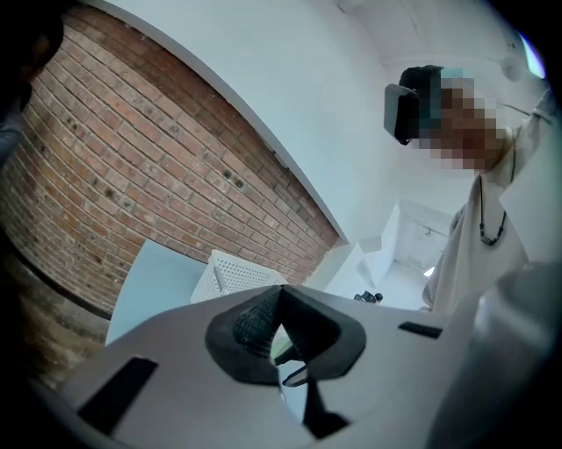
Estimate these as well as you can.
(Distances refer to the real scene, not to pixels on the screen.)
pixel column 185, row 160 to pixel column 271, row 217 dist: 52.0 centimetres.
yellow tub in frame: No.
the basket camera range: 46.0 centimetres.
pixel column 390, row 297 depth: 411.1 centimetres.
